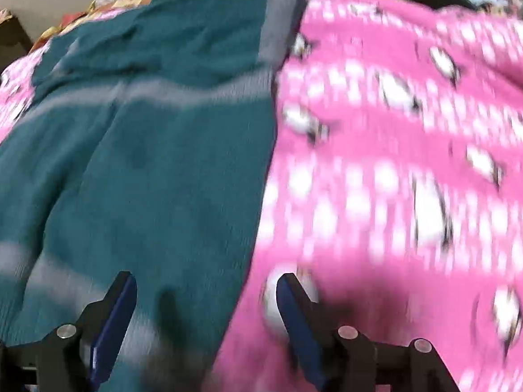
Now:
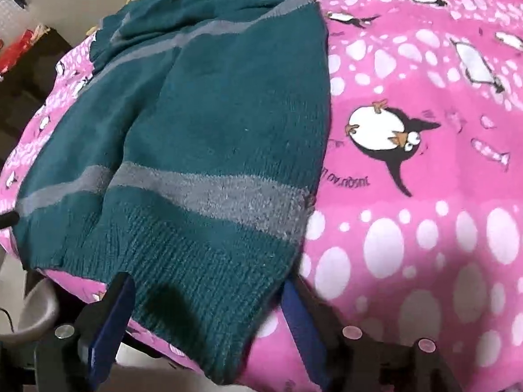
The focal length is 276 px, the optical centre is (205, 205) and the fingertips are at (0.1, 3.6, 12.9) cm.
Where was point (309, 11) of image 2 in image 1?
[261, 106]
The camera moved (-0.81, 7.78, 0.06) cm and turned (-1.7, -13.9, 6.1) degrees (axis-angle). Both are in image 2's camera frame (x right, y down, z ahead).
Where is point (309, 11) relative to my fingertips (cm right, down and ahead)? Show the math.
Same point in image 1: (261, 106)
Lens distortion: too large to triangulate
Depth by eye ≈ 18.5 cm
Right of the camera ≈ 9.1 cm
Down from the camera ≈ -17.0 cm
From the fingertips = (right, down, depth) - fingertips = (9.1, -17.0, 18.5) - (0.1, 3.6, 12.9) = (9.0, -20.6, 5.6) cm
Is that point where the fingertips would close? no
